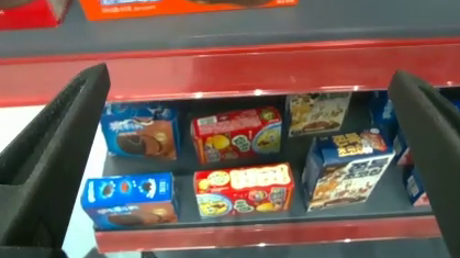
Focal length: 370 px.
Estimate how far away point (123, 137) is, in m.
0.616
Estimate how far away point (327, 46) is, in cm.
26.6
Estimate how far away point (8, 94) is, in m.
0.281
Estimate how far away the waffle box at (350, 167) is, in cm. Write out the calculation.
Actual size ≈ 12.5 cm
Opposite edges: (302, 176), (389, 161)
Size in the image = sqrt((389 - 302)^2 + (176 - 161)^2) = 88 px
Distance = focal length * actual size / size in the image = 370 * 12.5 / 88 = 52.6 cm
